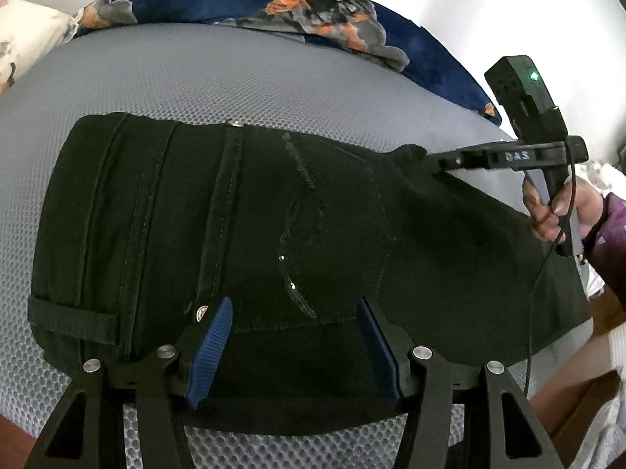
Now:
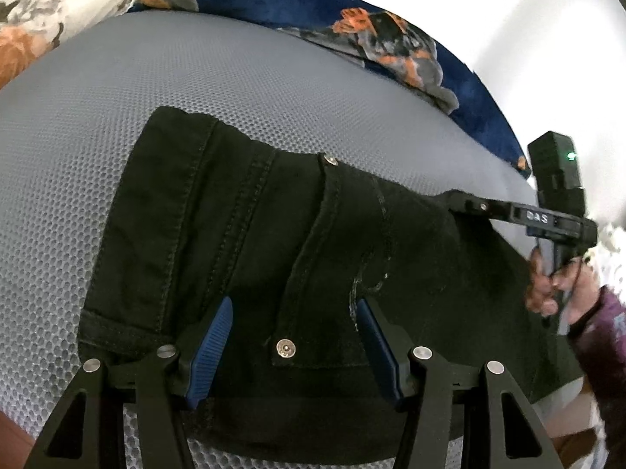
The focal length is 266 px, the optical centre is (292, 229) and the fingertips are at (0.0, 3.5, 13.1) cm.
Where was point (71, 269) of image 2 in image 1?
[29, 269]
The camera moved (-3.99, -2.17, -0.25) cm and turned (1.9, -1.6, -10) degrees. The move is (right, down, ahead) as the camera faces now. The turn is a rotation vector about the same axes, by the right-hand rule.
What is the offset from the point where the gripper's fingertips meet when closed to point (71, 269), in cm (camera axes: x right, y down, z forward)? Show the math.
Same point in image 1: (29, 269)
Lens distortion: too large to triangulate
Estimated depth ≈ 11.2 cm
Right of the camera ≈ -12.7 cm
Down from the camera ≈ 2.3 cm
From the fingertips = (right, down, depth) - fingertips = (-12.7, 2.3, 11.2) - (0.0, 3.5, 13.1) = (-12.7, -1.2, -1.9) cm
Is that point where the fingertips would close? no
